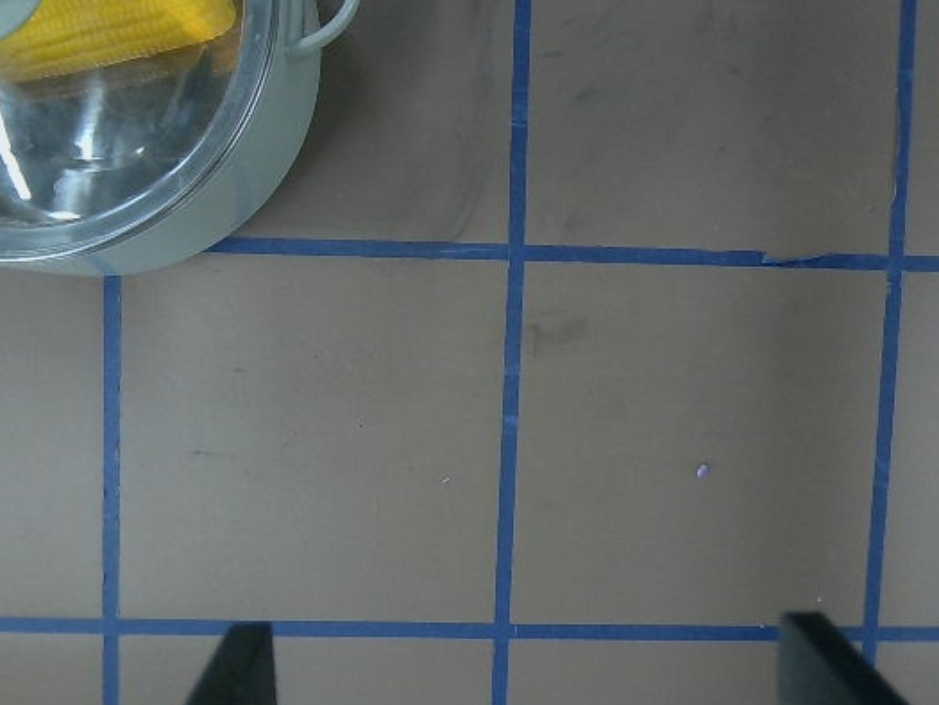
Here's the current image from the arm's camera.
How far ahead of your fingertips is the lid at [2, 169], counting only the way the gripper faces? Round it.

28 centimetres.

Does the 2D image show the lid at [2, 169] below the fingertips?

No.

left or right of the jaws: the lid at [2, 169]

Left.

